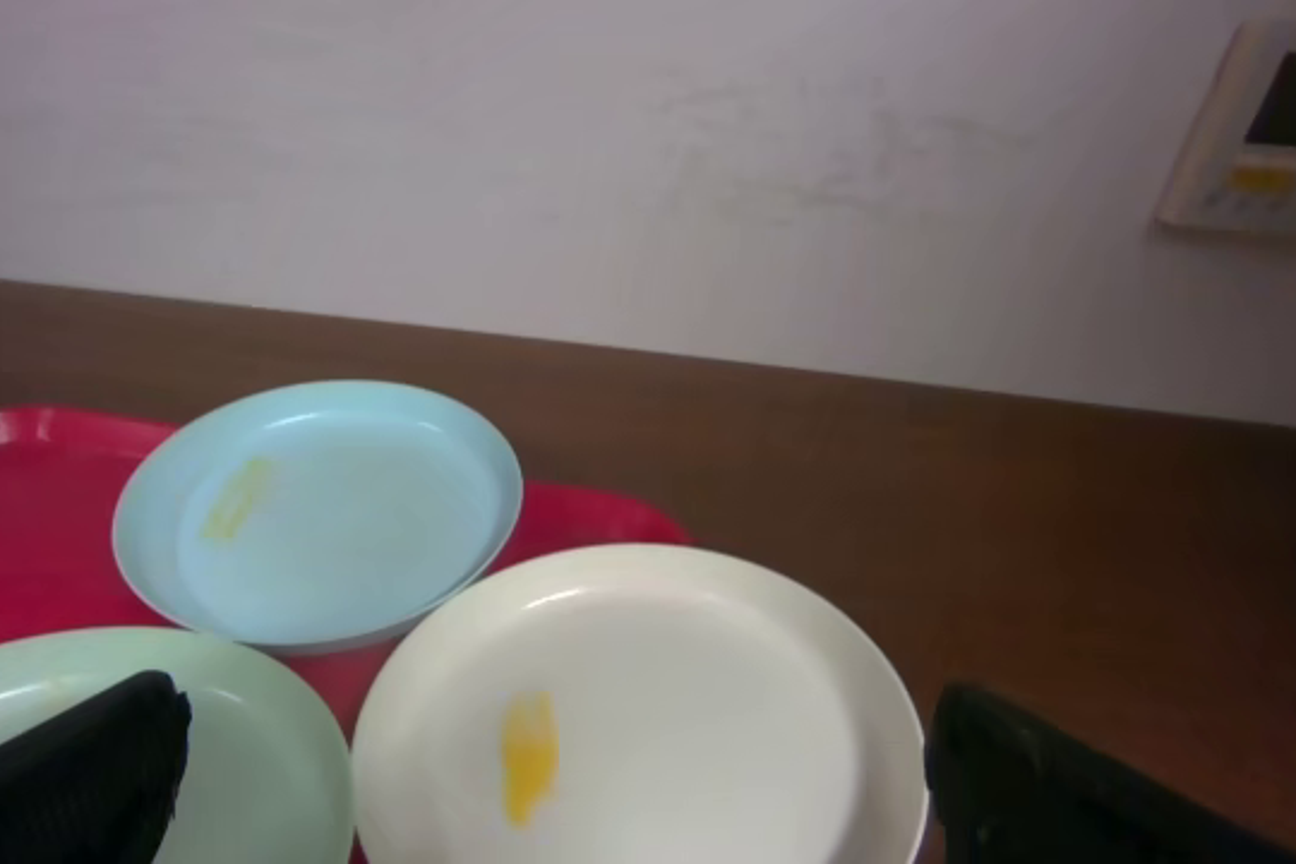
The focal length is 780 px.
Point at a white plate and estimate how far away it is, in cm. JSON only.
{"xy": [728, 733], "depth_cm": 27.5}
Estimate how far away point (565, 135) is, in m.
0.556
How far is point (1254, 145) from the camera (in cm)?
50.5
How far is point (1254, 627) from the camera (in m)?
0.379
